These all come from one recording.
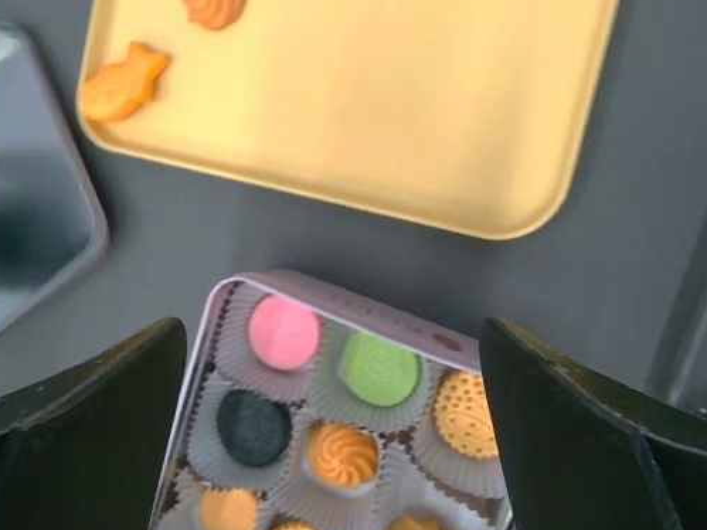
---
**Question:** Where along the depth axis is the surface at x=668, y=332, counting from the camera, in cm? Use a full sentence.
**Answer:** The surface at x=668, y=332 lies at roughly 27.5 cm from the camera.

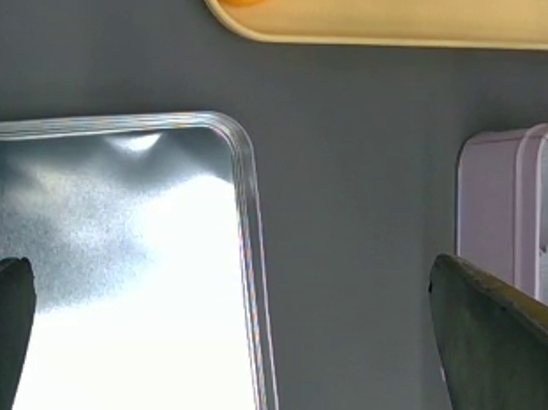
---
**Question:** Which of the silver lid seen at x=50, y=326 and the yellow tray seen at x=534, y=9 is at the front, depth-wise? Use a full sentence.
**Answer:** Comparing the silver lid seen at x=50, y=326 with the yellow tray seen at x=534, y=9, the nearer to the camera is the silver lid.

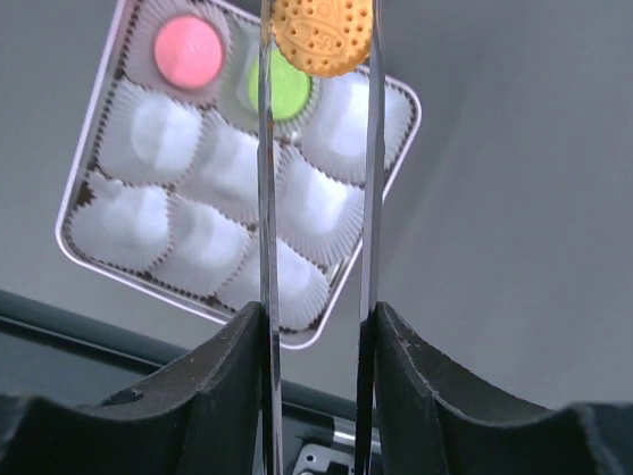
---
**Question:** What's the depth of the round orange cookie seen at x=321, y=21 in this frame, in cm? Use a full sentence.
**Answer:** The camera is separated from the round orange cookie seen at x=321, y=21 by 18.7 cm.

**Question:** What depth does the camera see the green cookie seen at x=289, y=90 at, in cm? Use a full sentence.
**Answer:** The estimated depth of the green cookie seen at x=289, y=90 from the camera is 28.6 cm.

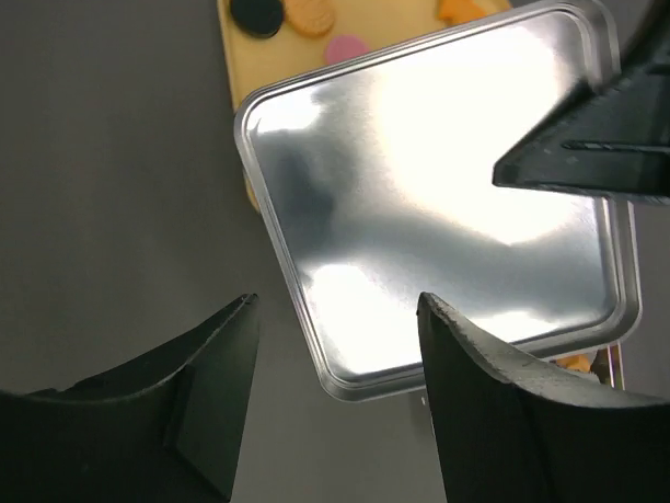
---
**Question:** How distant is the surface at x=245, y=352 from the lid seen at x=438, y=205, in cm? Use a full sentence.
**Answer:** The distance from the lid seen at x=438, y=205 to the surface at x=245, y=352 is 14.1 cm.

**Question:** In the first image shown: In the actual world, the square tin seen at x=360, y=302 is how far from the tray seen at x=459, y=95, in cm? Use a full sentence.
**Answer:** Measured in 3D, the distance from the square tin seen at x=360, y=302 to the tray seen at x=459, y=95 is 12.4 cm.

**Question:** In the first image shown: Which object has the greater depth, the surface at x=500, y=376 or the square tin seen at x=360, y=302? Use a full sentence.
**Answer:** For the surface at x=500, y=376 versus the square tin seen at x=360, y=302, the deeper object is the square tin seen at x=360, y=302.

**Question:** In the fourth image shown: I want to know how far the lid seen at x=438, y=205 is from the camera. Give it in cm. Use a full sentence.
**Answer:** The lid seen at x=438, y=205 lies at roughly 23.0 cm from the camera.

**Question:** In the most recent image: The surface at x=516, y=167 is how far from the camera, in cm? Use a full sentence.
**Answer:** The surface at x=516, y=167 has a depth from the camera of 21.4 cm.

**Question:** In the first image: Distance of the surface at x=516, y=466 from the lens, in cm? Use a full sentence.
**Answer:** The distance from the camera to the surface at x=516, y=466 is 12.3 cm.

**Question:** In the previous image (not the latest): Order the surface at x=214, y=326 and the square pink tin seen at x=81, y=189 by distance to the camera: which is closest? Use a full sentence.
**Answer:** Of the surface at x=214, y=326 and the square pink tin seen at x=81, y=189, the camera is closer to the square pink tin seen at x=81, y=189.

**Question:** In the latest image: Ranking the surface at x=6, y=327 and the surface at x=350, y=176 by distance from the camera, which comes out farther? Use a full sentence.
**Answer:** Of the surface at x=6, y=327 and the surface at x=350, y=176, the one farther from the camera is the surface at x=6, y=327.

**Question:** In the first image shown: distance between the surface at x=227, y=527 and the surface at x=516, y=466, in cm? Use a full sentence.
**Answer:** The straight-line distance between the surface at x=227, y=527 and the surface at x=516, y=466 is 26.0 cm.

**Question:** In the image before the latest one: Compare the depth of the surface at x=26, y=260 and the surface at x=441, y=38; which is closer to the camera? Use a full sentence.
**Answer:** Of the surface at x=26, y=260 and the surface at x=441, y=38, the lower depth value goes to the surface at x=441, y=38.

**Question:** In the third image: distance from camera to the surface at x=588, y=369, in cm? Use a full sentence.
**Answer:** From where the picture was taken, the surface at x=588, y=369 is about 35.5 cm away.

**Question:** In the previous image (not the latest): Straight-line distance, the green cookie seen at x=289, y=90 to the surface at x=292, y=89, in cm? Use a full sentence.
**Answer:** Measured point to point, the green cookie seen at x=289, y=90 and the surface at x=292, y=89 are 0.2 cm apart.

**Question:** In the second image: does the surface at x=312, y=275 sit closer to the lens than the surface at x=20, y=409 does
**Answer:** nope

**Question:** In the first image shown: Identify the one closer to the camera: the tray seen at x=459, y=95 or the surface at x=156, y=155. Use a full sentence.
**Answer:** Weighing the tray seen at x=459, y=95 against the surface at x=156, y=155 for camera distance, the nearer is the tray seen at x=459, y=95.

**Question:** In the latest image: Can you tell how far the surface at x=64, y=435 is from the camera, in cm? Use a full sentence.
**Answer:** In camera coordinates, the surface at x=64, y=435 has a depth of 5.0 cm.

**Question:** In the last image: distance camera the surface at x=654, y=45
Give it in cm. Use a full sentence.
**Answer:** In camera coordinates, the surface at x=654, y=45 has a depth of 18.6 cm.

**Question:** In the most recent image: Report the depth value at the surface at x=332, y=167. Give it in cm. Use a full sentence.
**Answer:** The camera sees the surface at x=332, y=167 at a depth of 22.4 cm.

